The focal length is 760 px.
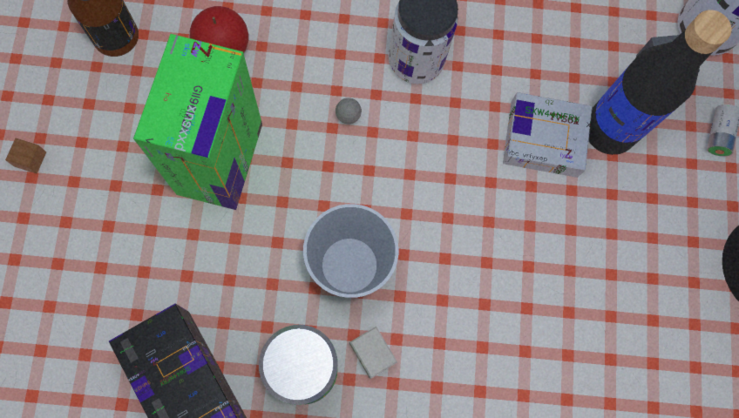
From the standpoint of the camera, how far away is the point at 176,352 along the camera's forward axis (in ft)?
2.229

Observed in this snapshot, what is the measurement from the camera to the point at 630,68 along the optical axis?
697mm

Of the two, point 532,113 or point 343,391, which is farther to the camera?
point 532,113

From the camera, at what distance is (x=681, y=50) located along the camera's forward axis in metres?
0.628

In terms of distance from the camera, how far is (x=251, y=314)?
759 millimetres

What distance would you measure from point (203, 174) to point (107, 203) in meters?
0.165

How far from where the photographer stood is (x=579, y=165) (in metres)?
0.784

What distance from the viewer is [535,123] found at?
2.603ft

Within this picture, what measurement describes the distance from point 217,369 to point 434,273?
236 millimetres

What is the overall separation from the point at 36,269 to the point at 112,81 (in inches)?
8.41

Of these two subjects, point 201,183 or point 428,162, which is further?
point 428,162

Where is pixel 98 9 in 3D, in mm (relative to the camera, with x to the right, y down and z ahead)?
(-265, -195, 737)

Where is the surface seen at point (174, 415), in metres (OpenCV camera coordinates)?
(-0.171, 0.182, 0.666)

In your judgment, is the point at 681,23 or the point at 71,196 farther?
the point at 681,23

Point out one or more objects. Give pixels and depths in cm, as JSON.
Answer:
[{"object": "block", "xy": [25, 155], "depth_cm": 76.4}, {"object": "battery", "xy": [723, 131], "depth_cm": 80.3}, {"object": "box", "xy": [201, 121], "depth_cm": 62.3}, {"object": "jar", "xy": [422, 38], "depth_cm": 72.6}]

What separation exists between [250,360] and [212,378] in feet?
0.250

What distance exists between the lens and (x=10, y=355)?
739mm

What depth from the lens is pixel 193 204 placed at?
78.4 centimetres
